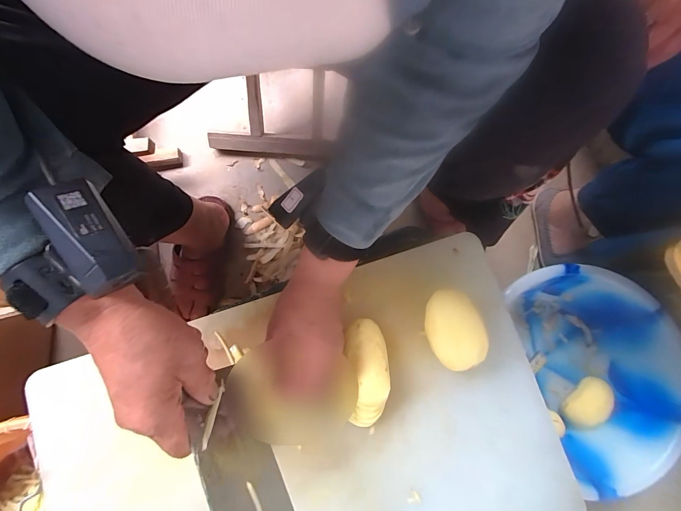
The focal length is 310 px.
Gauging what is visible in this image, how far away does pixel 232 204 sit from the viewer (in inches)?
26.42

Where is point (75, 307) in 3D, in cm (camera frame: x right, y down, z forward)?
(-16.9, 3.3, 19.9)

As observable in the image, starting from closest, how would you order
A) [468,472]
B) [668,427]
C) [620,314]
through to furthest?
[468,472] < [668,427] < [620,314]

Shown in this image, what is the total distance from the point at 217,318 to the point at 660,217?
54.4 cm

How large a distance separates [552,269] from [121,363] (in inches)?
24.14

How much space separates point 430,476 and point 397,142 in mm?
366

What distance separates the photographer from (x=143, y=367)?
0.692ft

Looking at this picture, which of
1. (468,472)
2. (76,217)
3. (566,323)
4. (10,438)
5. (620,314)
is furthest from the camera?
(566,323)

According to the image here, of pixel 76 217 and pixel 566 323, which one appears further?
pixel 566 323

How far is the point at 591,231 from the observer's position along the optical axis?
2.094ft

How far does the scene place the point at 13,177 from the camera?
0.186 meters

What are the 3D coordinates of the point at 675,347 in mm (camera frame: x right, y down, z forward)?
(566, 156, 528)

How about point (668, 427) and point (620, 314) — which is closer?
point (668, 427)

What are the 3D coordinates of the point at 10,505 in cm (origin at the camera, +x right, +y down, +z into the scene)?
(-50.9, 38.5, 48.1)

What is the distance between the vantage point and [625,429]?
21.91 inches

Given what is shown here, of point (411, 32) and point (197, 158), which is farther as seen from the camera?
point (197, 158)

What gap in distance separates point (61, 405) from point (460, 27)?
51.4 centimetres

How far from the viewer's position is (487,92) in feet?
0.687

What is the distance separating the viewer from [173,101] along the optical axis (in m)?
0.378

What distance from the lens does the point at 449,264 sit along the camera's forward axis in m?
0.397

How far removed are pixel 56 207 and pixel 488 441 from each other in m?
0.455

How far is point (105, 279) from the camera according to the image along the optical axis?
0.570ft

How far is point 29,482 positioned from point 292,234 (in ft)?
1.892
